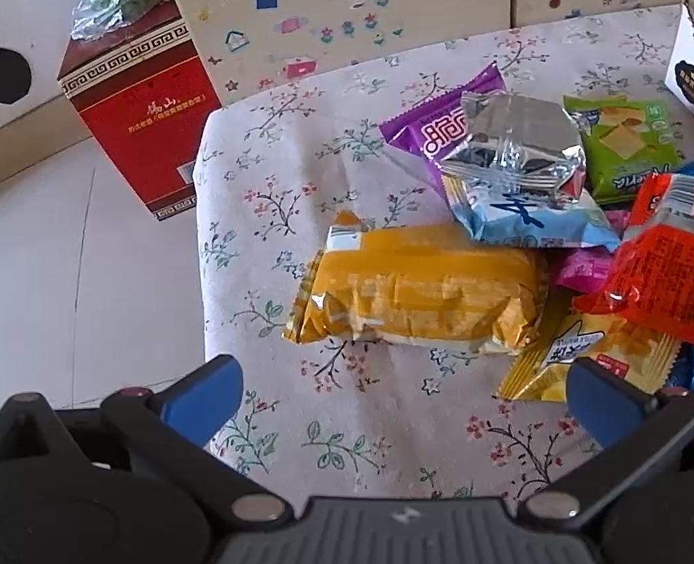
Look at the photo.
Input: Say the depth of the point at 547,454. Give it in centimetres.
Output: 21.1 cm
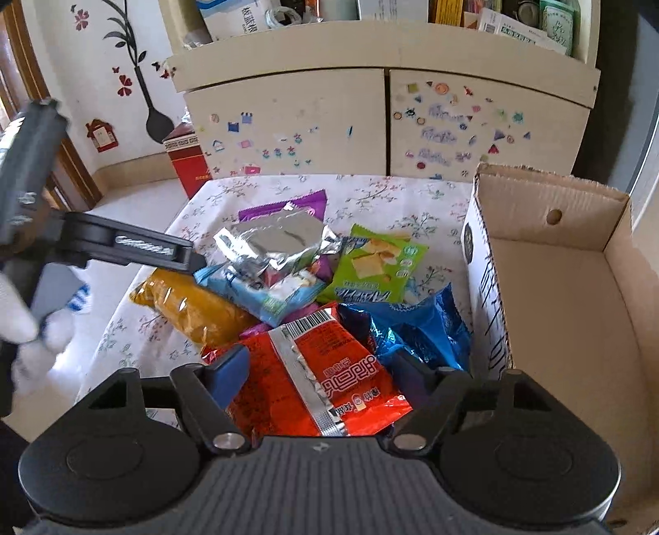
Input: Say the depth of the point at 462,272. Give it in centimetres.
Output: 26.1 cm
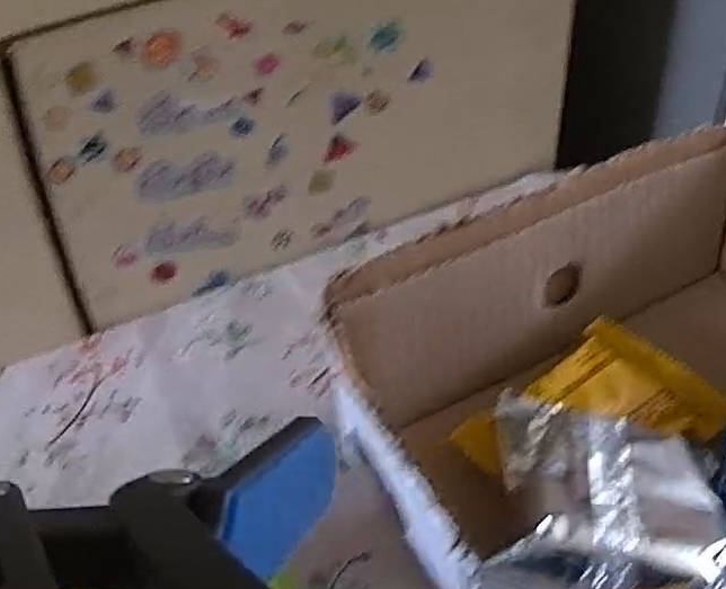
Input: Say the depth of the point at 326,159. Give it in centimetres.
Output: 38.5 cm
